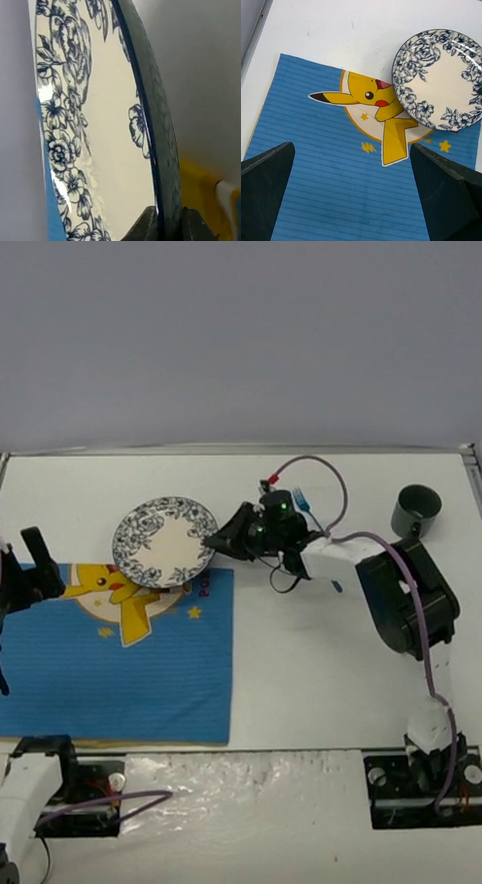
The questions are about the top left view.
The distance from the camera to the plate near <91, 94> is 22.8 cm.
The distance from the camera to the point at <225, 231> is 21.3 cm.
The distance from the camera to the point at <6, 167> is 64.2 cm.
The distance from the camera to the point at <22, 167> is 65.2 cm.
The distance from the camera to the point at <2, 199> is 64.6 cm.
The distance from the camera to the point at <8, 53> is 61.9 cm.
